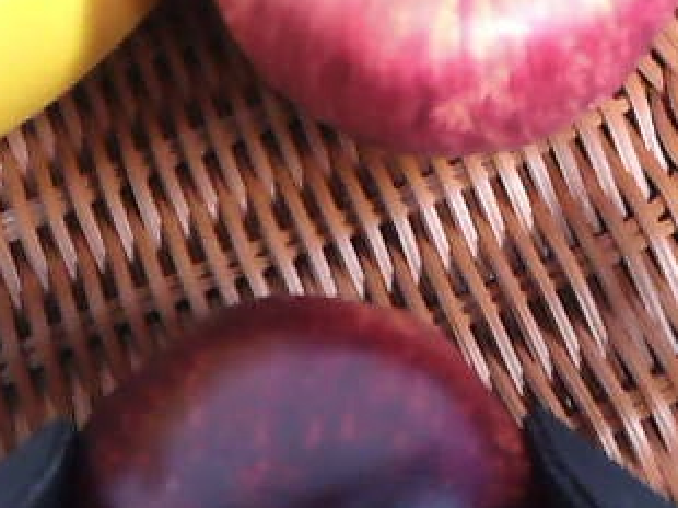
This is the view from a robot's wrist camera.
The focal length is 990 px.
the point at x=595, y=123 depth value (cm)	17.4
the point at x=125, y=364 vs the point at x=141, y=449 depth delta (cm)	6.7
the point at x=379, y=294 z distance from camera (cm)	17.2
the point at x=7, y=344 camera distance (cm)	17.2
